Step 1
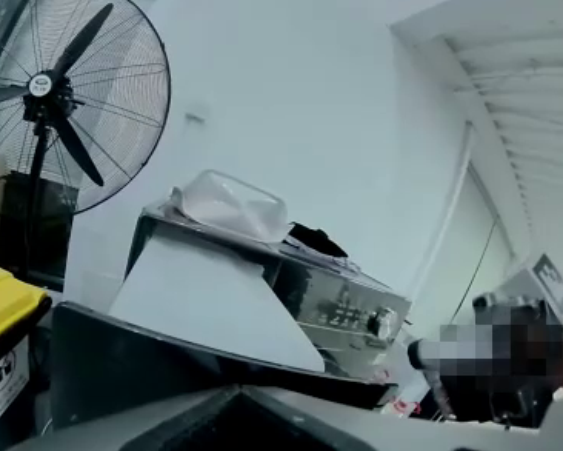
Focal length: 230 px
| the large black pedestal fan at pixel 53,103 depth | 452 mm |
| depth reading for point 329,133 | 1206 mm |
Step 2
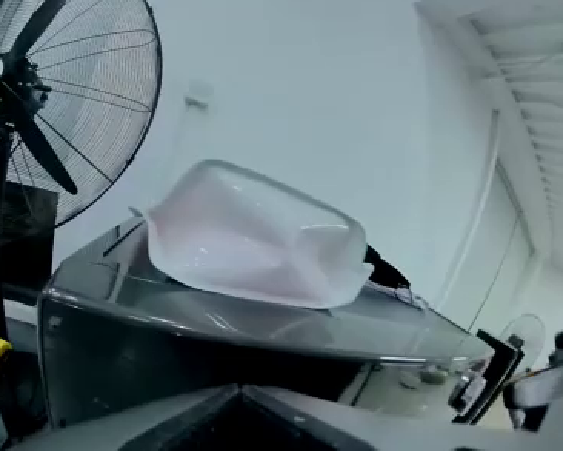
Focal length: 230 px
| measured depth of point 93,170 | 458 mm |
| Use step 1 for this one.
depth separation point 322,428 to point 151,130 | 614 mm |
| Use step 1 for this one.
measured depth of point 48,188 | 919 mm |
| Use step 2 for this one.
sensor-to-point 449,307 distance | 1648 mm |
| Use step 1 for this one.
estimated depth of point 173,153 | 907 mm |
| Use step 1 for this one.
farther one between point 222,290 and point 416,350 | point 222,290 |
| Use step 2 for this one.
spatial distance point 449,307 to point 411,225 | 1002 mm |
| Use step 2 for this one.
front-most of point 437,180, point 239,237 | point 239,237 |
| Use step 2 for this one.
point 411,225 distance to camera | 1231 mm |
